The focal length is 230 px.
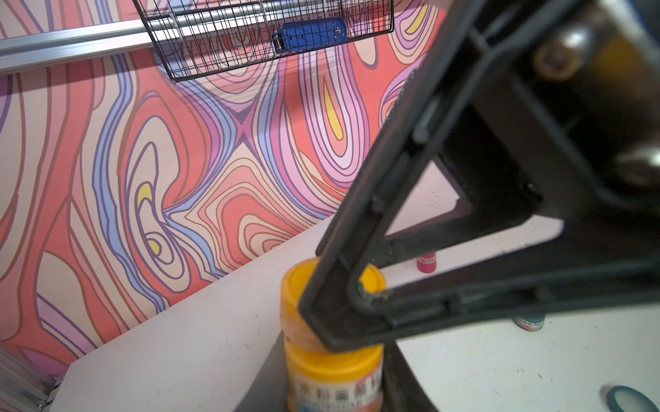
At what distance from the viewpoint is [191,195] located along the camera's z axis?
48.4cm

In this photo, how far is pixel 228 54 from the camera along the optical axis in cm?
44.4

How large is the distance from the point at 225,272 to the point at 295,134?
35.8 centimetres

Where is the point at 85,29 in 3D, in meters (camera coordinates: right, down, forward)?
(-0.352, -0.232, 0.330)

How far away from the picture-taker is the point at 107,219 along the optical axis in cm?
42.4

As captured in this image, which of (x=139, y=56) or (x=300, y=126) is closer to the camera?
(x=139, y=56)

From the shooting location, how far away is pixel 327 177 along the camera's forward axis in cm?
63.6

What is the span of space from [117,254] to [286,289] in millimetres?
552

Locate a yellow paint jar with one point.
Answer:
[334,378]

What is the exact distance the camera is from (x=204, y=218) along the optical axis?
0.51 meters

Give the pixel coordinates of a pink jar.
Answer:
[425,262]

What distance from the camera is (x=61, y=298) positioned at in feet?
1.38

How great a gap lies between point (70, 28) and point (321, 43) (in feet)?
1.21

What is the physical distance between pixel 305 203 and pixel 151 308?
40.1cm

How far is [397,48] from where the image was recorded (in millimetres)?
638

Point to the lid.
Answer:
(293, 301)

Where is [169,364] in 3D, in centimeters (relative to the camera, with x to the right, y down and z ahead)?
(-27.1, 25.7, 38.8)

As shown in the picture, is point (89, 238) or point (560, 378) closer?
point (560, 378)

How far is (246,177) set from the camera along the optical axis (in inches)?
20.87
